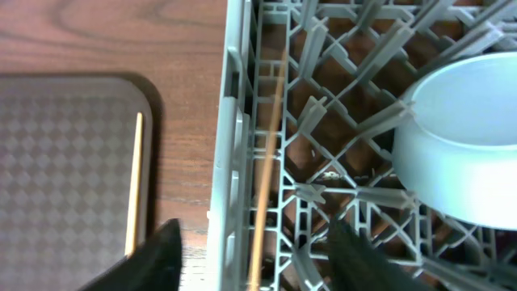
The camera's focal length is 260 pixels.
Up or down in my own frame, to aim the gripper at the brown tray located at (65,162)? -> down
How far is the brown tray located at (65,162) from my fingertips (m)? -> 0.250 m
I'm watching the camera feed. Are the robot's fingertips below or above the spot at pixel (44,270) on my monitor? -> above
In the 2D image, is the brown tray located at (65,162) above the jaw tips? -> yes
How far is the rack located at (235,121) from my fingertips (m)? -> 0.083 m
